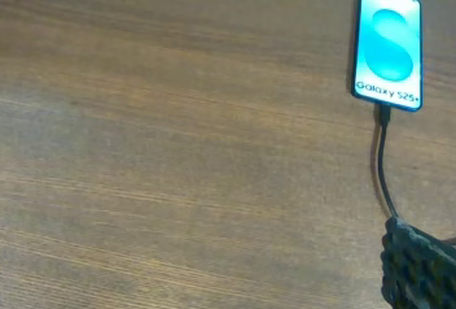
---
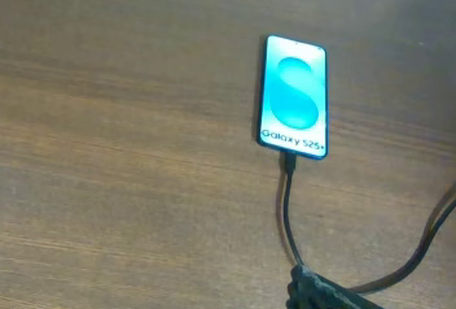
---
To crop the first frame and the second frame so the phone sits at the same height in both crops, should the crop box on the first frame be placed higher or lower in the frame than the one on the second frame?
higher
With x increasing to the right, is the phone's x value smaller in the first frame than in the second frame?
no
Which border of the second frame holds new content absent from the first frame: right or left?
right
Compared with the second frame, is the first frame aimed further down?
yes
